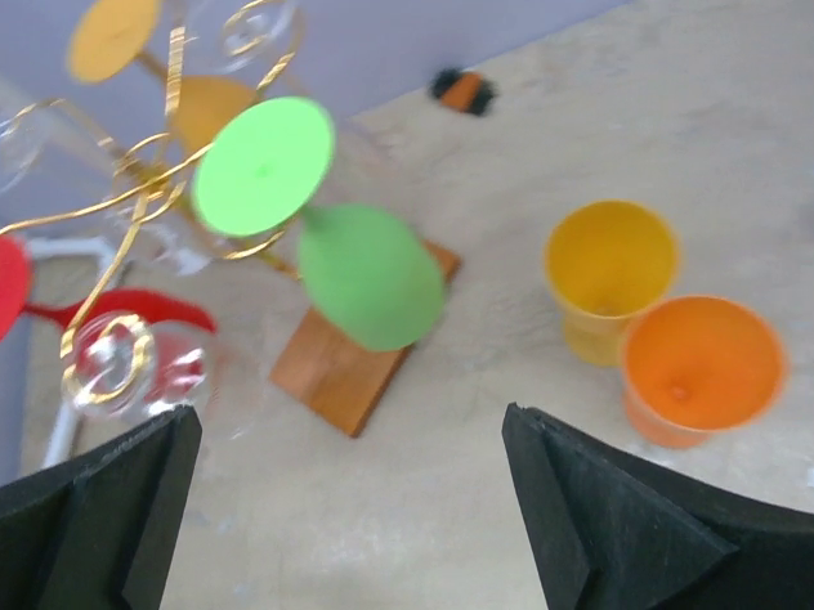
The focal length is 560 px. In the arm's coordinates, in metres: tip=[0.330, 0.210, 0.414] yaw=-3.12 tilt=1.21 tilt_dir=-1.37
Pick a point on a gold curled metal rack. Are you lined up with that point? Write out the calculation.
Gold curled metal rack: at (157, 192)
Spot straight below the gripper: (554, 484)
Offset right in the image ≈ -0.166 m
Offset up in the image ≈ 0.153 m
Image right, in the arm's axes = (cos(yaw), sin(yaw)) = (cos(-3.12), sin(-3.12)) = (-1.000, -0.022)
Image up, in the arm's axes = (-sin(yaw), cos(yaw)) = (0.022, -1.000)
Move = offset right × image right + offset up × image up = -0.166 × (-1.000, -0.022) + 0.153 × (0.022, -1.000) = (0.169, -0.149) m
Goal = tip + move = (0.330, 0.210) + (0.169, -0.149) = (0.499, 0.061) m
Distance to move = √(0.169² + (-0.149)²) = 0.225 m
Lined up (within 0.02 m)? 0.225 ≥ 0.02, so no
